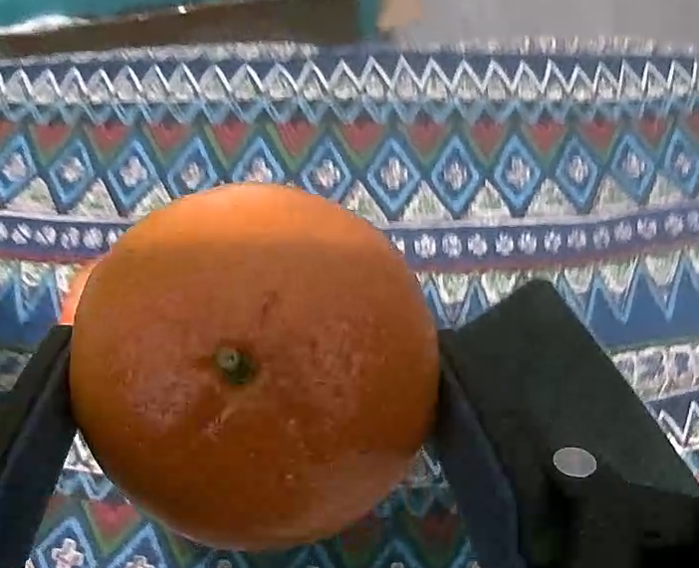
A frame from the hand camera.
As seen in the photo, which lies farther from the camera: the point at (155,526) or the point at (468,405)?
the point at (155,526)

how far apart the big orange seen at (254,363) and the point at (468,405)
about 34 mm

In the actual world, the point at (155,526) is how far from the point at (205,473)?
about 198 mm

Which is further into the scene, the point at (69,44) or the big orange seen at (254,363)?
the point at (69,44)

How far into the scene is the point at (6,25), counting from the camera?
about 431 mm

